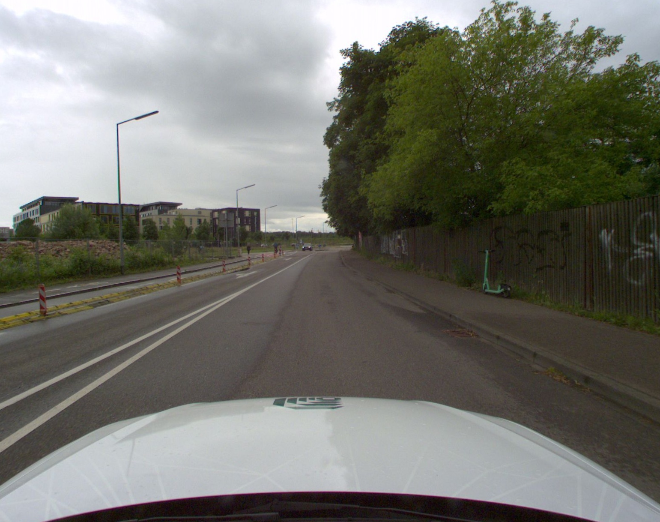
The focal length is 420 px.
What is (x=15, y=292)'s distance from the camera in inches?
573

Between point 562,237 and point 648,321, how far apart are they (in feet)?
8.88

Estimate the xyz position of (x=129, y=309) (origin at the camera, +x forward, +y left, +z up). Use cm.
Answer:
(1039, 517, -121)

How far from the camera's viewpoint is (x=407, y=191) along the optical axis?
11.7 metres

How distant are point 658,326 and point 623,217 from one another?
6.03ft

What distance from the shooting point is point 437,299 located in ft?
35.3

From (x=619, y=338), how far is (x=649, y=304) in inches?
55.8

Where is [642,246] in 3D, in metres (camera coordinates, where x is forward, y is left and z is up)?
(7.09, -5.01, 0.25)

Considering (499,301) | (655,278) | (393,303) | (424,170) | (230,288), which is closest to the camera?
(655,278)

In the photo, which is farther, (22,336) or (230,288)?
(230,288)

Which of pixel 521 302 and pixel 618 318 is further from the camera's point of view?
pixel 521 302

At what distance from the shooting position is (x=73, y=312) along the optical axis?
9.85 metres

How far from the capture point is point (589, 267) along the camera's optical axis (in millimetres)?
8399

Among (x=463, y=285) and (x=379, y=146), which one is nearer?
(x=463, y=285)

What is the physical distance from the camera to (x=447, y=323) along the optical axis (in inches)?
329

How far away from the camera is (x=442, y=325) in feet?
26.7

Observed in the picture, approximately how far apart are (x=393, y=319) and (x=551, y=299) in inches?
141

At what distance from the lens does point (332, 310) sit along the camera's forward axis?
9860 mm

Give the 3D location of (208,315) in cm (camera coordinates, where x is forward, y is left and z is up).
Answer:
(922, 276, -119)

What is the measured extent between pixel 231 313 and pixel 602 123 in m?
11.5

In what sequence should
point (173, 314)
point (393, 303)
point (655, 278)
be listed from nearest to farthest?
point (655, 278) → point (173, 314) → point (393, 303)

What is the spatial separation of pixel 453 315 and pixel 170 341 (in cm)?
540

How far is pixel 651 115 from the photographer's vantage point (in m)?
11.5
